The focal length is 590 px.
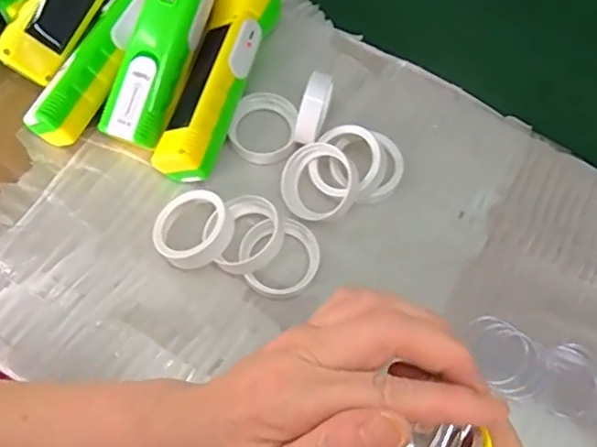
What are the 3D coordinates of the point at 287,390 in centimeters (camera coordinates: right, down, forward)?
(-0.4, 6.4, 22.6)

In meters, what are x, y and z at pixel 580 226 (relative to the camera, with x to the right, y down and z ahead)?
(0.196, 0.002, 0.406)

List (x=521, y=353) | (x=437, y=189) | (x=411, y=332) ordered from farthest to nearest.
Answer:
(x=437, y=189) → (x=521, y=353) → (x=411, y=332)

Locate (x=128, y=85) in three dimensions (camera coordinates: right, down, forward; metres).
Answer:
(-0.114, -0.093, 0.393)

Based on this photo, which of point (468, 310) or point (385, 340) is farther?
point (468, 310)

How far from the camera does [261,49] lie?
44.8cm

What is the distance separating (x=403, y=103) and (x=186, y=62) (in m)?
0.162

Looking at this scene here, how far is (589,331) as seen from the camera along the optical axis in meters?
0.385

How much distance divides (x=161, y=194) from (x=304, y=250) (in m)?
0.109

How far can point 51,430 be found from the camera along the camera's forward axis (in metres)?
0.271

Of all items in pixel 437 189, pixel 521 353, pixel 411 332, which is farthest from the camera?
pixel 437 189

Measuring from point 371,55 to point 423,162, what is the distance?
0.098m

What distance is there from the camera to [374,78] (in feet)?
1.470

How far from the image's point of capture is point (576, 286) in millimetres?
393

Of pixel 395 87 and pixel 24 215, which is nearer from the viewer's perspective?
pixel 24 215

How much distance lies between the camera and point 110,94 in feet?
1.315

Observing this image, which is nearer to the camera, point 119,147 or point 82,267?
point 82,267

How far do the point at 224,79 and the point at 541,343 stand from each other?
0.274 m

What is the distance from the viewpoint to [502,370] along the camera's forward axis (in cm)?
37.3

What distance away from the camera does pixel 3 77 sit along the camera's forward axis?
0.436 metres

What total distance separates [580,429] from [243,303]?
0.742 ft

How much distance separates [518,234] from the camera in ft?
1.328

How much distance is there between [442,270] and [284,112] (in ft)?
0.538
